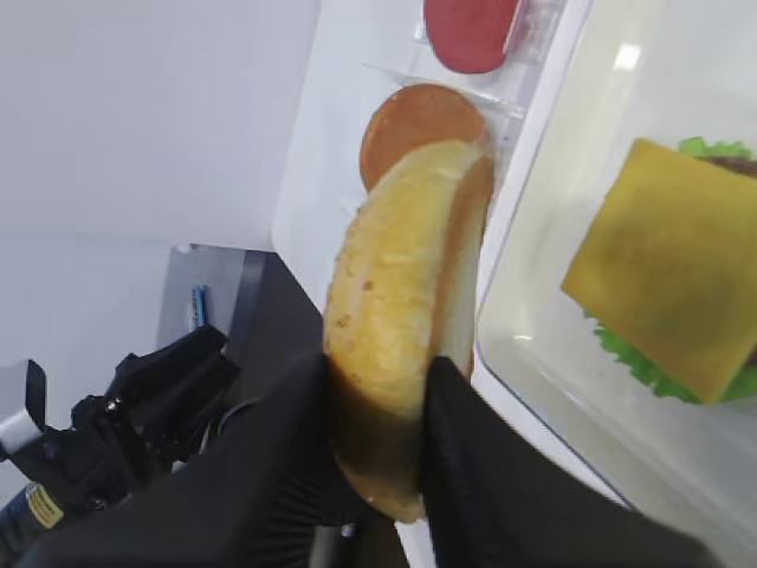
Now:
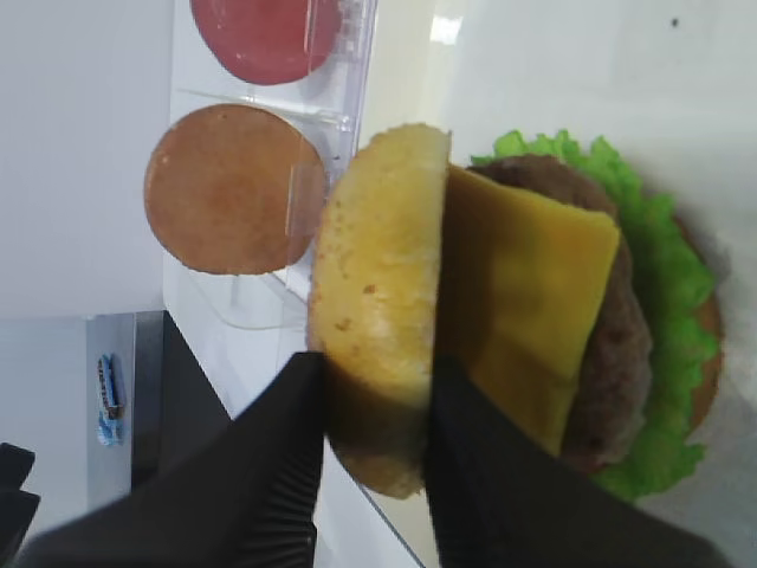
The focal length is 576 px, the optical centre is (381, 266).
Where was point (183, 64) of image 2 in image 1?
[331, 38]
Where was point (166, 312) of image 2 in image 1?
[272, 255]
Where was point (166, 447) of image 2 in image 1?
[250, 373]
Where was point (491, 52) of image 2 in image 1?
[675, 77]
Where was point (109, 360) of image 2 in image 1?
[202, 291]
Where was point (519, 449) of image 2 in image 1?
on the gripper
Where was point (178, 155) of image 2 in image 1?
[393, 120]
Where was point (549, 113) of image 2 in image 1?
[719, 127]
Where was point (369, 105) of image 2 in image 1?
[560, 102]
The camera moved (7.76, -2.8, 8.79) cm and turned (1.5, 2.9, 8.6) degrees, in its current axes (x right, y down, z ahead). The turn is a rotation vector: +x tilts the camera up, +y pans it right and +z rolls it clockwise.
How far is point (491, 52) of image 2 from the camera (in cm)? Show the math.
Match in image 1: (675, 77)
Lens distortion: small
With the camera's turn undone = (675, 77) rotated by (-1.5, -2.9, -8.6) degrees = (608, 59)
Parallax in x = 608 - 491 = 117 px
Pixels from centre = 608 - 381 = 227 px
Depth = (focal length * move right - pixels from centre * move ahead) / parallax = (576 * 7.76 - 227 * 8.79) / 117 = (4469.76 - 1995.33) / 117 = 2474.43 / 117 = 21.1 cm
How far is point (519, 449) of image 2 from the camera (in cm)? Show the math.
Match in image 1: it moves with the camera, so can't triangulate
Estimated depth ~ 8.1 cm
